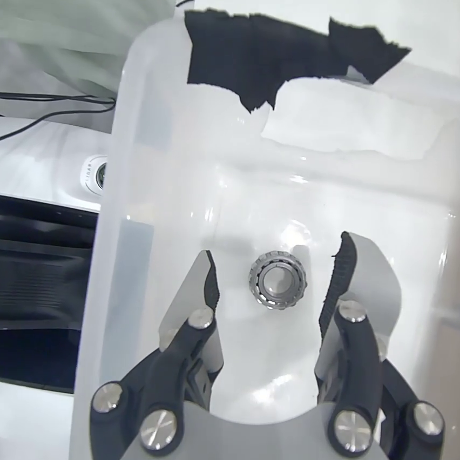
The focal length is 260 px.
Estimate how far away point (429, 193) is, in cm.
16.7
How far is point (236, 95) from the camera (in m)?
0.100
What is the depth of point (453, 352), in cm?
16.0
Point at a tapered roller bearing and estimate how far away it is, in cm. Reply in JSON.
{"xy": [278, 284], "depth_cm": 16.7}
